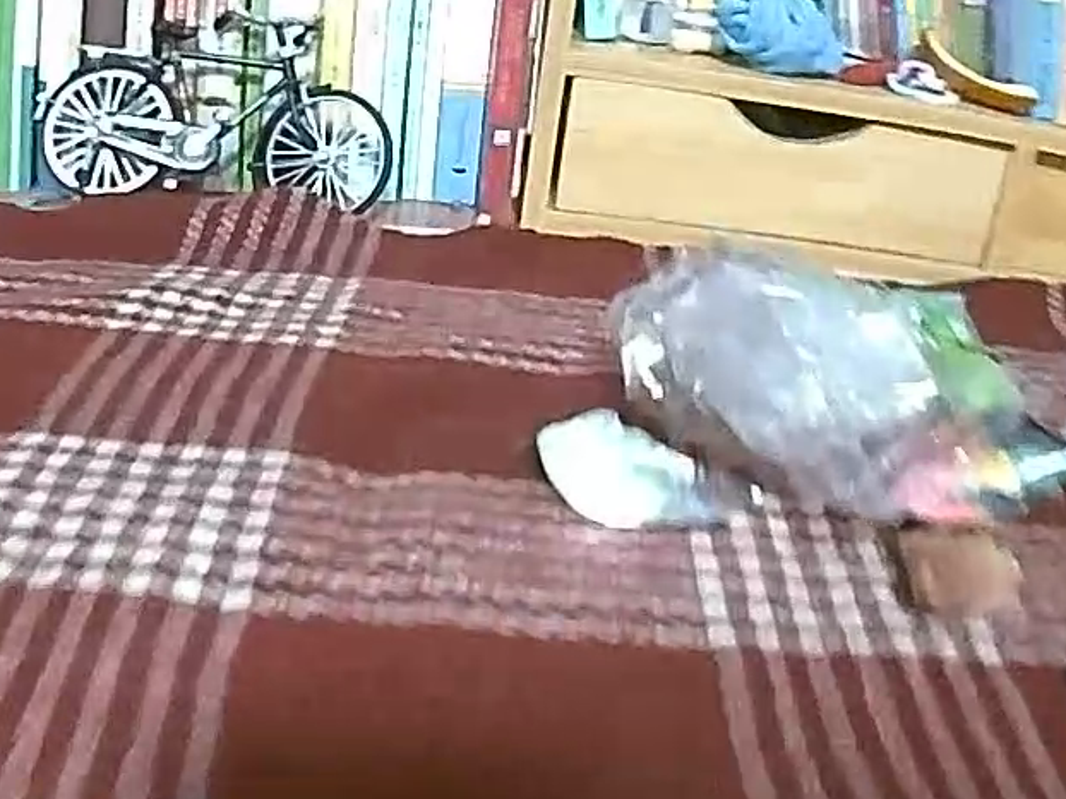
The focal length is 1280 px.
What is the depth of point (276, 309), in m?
0.474
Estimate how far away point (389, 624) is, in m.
0.317
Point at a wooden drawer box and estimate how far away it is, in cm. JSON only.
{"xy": [818, 163], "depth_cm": 63.1}
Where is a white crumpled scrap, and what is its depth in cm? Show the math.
Location: (604, 472)
Edges: (541, 429), (700, 527)
Apparent size = sqrt((700 - 541)^2 + (527 - 429)^2) = 187 px
Actual size ≈ 5.6 cm
Depth = focal length * actual size / apparent size = 1280 * 5.6 / 187 = 38.3 cm
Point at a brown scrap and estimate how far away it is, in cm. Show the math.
Location: (964, 566)
Edges: (895, 575), (1020, 575)
Apparent size = 1020 - 895 = 125 px
Actual size ≈ 3.8 cm
Depth = focal length * actual size / apparent size = 1280 * 3.8 / 125 = 38.9 cm
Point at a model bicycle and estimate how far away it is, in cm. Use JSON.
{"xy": [209, 120], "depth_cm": 59.0}
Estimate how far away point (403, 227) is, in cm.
57.7
